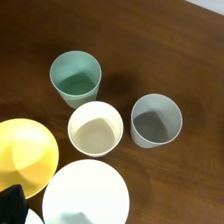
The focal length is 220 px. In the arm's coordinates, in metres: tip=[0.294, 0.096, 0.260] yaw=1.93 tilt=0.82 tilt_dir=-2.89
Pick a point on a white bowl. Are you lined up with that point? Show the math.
White bowl: at (86, 197)
Going straight down, the gripper lands at: (109, 198)
Error right in the picture ≈ -0.037 m
Error up in the picture ≈ 0.000 m
Picture right, in the arm's axes = (cos(yaw), sin(yaw)) = (cos(1.93), sin(1.93)) = (-0.352, 0.936)
Picture up, in the arm's axes = (-sin(yaw), cos(yaw)) = (-0.936, -0.352)
Move = error right × picture right + error up × picture up = -0.037 × (-0.352, 0.936) + 0.000 × (-0.936, -0.352) = (0.013, -0.035) m
Target = tip + move = (0.294, 0.096) + (0.013, -0.035) = (0.307, 0.061) m
Length of the move = √(0.013² + (-0.035)²) = 0.037 m
Lined up (within 0.02 m)? 0.037 ≥ 0.02, so no
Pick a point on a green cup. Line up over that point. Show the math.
Green cup: at (75, 78)
Going straight down, the gripper lands at: (109, 198)
Error right in the picture ≈ -0.072 m
Error up in the picture ≈ 0.203 m
Picture right, in the arm's axes = (cos(yaw), sin(yaw)) = (cos(1.93), sin(1.93)) = (-0.352, 0.936)
Picture up, in the arm's axes = (-sin(yaw), cos(yaw)) = (-0.936, -0.352)
Move = error right × picture right + error up × picture up = -0.072 × (-0.352, 0.936) + 0.203 × (-0.936, -0.352) = (-0.165, -0.139) m
Target = tip + move = (0.294, 0.096) + (-0.165, -0.139) = (0.129, -0.043) m
Length of the move = √((-0.165)² + (-0.139)²) = 0.216 m
Lined up already (within 0.02 m)? 0.216 ≥ 0.02, so no
